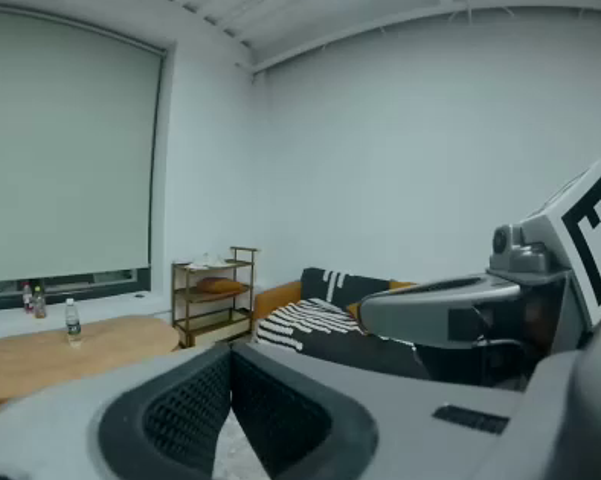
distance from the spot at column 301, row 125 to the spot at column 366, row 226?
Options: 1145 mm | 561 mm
1145 mm
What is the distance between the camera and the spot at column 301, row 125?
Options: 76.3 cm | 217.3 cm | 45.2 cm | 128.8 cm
217.3 cm
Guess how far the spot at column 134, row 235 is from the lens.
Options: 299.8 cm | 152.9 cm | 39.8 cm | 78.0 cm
152.9 cm
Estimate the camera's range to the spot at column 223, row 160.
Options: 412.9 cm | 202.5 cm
202.5 cm
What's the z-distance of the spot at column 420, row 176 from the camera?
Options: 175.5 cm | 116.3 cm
175.5 cm
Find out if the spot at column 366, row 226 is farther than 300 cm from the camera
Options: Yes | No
No
